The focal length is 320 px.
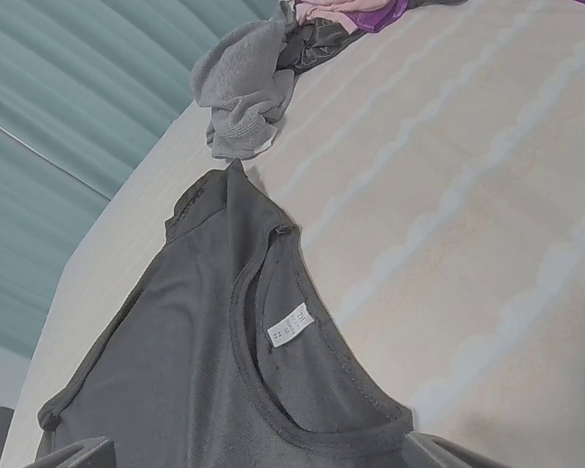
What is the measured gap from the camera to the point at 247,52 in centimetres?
42.3

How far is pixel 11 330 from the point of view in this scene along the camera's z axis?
1.741m

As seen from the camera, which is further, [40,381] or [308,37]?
[40,381]

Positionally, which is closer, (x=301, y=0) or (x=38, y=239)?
(x=301, y=0)

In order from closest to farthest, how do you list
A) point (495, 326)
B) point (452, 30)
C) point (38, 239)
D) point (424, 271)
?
point (495, 326) < point (424, 271) < point (452, 30) < point (38, 239)

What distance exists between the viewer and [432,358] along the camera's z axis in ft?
0.456

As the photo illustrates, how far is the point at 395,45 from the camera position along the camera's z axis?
1.141 ft

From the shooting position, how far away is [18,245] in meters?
1.491

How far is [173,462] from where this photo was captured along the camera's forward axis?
0.623 feet

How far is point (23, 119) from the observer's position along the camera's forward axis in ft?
3.960

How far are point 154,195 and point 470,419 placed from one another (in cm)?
70.5

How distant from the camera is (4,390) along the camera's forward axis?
1.579 meters

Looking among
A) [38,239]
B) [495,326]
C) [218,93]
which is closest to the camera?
[495,326]

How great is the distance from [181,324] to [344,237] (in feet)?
0.587

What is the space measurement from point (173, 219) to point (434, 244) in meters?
0.334

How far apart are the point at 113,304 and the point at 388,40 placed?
559mm

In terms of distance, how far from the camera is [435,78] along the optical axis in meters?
0.263

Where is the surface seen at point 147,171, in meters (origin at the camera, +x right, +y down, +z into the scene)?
(-0.457, -0.210, 0.956)

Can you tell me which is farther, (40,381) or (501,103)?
(40,381)

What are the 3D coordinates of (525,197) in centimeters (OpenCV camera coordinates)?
(12.6, -2.3, 15.4)

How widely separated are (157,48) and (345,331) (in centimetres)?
159.1

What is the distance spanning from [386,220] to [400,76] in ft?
0.586

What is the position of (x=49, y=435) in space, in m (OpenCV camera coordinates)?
(-0.389, 0.315, 0.353)
